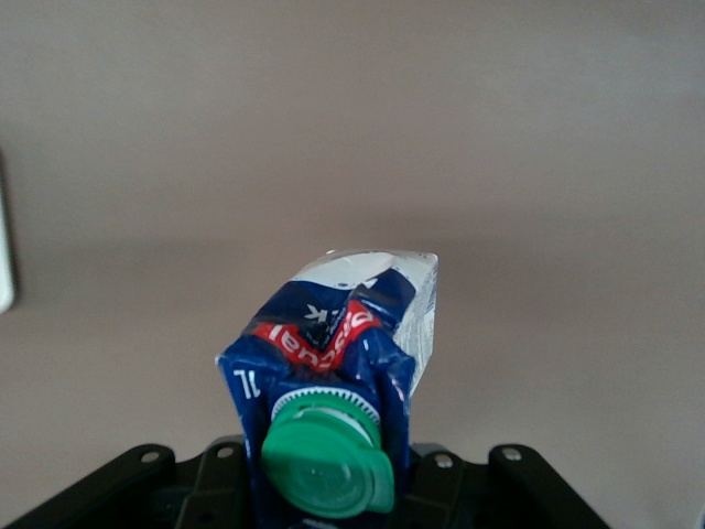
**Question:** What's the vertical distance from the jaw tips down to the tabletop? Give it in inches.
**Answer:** approximately 15.7 inches

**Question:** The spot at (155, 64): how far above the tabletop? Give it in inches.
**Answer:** approximately 0.0 inches

